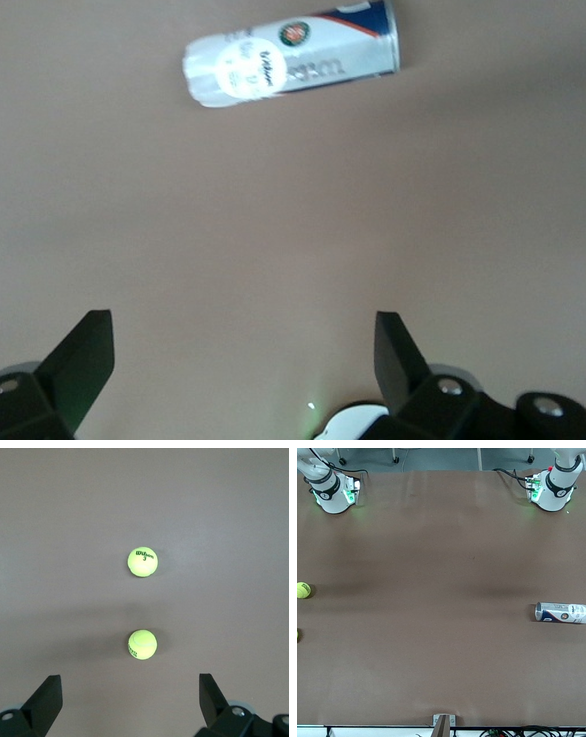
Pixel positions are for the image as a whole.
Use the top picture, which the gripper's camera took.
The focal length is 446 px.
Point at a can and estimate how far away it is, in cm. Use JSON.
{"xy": [290, 68], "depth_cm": 42.9}
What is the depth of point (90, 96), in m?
0.543
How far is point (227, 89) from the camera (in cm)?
44.6
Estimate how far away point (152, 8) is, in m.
0.497
